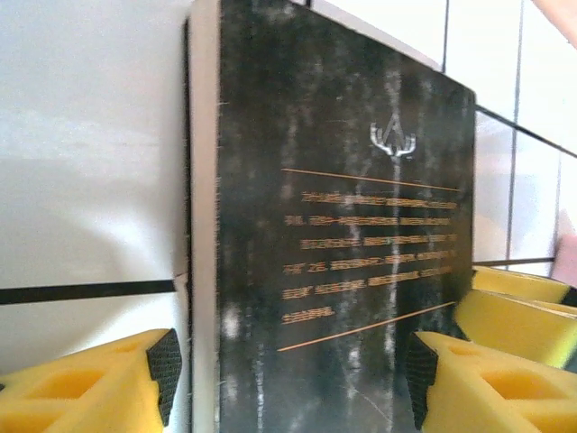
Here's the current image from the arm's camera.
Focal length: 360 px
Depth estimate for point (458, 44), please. Maybe 0.207 m.
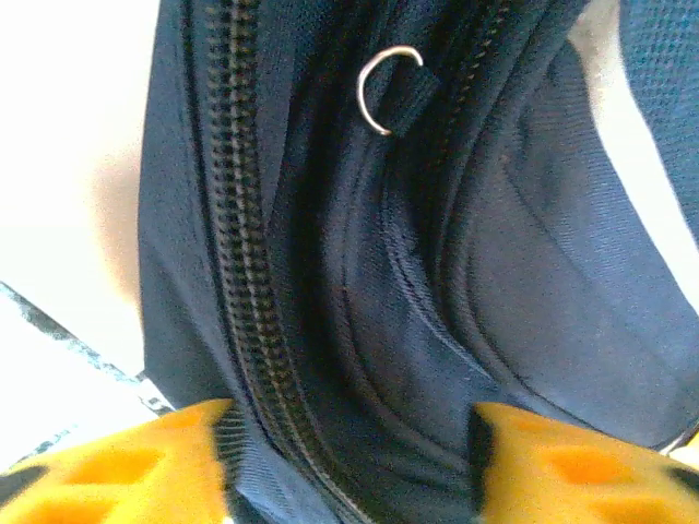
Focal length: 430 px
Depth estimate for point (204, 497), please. Maybe 0.068 m.
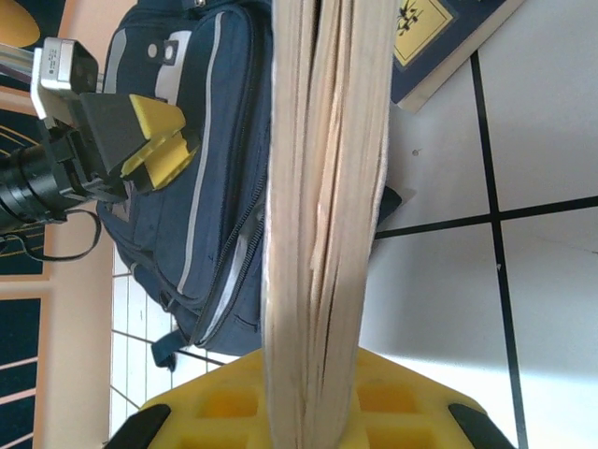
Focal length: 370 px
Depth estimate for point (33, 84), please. Maybe 0.286 m.
